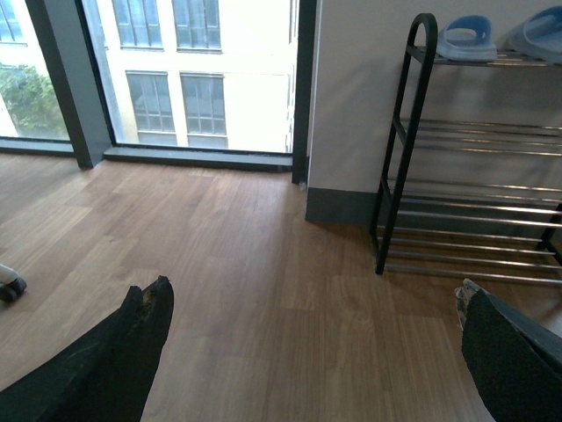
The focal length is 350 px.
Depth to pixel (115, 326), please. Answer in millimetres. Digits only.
74
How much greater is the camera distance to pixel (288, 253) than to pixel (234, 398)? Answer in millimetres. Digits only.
326
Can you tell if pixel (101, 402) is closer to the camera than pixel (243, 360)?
Yes
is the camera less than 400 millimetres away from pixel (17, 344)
No
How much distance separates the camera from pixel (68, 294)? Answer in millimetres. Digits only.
789
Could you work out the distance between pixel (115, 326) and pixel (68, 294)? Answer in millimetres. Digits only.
856
